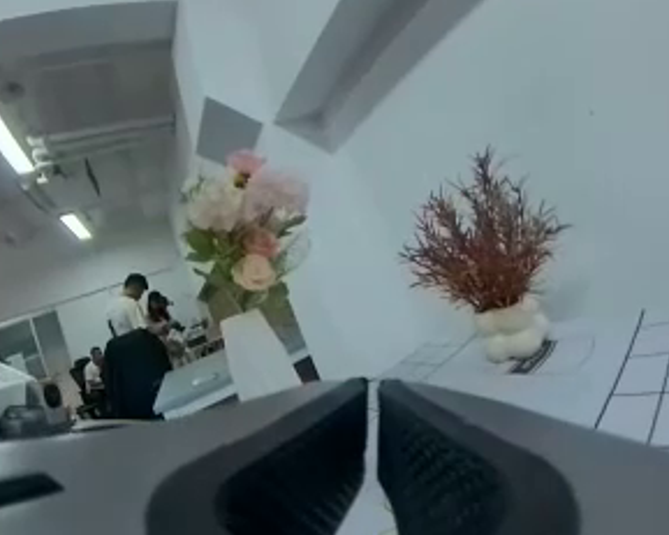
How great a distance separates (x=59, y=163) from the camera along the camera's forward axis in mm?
2852

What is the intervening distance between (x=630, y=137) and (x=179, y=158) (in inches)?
141.10

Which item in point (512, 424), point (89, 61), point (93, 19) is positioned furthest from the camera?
point (89, 61)

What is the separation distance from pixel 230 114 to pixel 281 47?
0.291 meters

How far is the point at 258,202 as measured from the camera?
1.141 feet

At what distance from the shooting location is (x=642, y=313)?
1.185 feet

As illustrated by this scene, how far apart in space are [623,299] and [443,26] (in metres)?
0.629

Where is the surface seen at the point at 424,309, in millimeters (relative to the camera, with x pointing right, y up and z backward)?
(251, -122, -964)

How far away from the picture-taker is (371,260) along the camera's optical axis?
3.571ft

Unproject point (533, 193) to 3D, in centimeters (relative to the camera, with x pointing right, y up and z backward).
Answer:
(36.1, 12.7, -55.9)

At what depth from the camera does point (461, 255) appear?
445 millimetres

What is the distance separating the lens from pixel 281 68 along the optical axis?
88.4cm

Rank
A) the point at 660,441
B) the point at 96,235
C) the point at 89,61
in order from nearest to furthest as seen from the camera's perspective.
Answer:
the point at 660,441 < the point at 89,61 < the point at 96,235

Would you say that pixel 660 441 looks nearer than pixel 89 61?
Yes

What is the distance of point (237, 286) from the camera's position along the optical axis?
0.368 metres

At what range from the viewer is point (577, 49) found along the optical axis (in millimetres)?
390

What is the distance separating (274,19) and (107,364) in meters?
2.528

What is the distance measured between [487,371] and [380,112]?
0.673 m

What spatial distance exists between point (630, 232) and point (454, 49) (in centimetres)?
47.7

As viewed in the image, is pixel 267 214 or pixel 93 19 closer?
pixel 267 214

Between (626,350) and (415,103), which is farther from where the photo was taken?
(415,103)

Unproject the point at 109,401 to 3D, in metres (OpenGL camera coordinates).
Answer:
(-1.605, -0.996, -2.311)

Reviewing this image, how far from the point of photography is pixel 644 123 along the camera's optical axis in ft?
1.161
